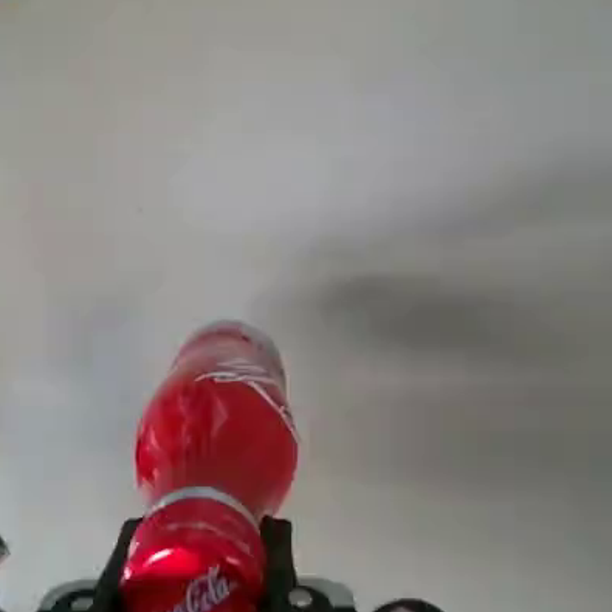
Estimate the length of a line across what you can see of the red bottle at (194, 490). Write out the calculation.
Real span ≈ 4.4 cm
Edge pixels: (138, 484), (283, 501)
Apparent span = sqrt((283 - 138)^2 + (501 - 484)^2) = 146 px
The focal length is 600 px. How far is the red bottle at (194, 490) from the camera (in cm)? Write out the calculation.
Distance = focal length * real span / apparent span = 600 * 4.4 / 146 = 18.1 cm
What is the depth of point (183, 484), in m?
0.157
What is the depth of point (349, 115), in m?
0.475
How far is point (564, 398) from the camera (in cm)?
43.5
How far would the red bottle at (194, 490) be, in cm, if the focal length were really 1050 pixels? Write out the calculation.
Distance = focal length * real span / apparent span = 1050 * 4.4 / 146 = 31.6 cm
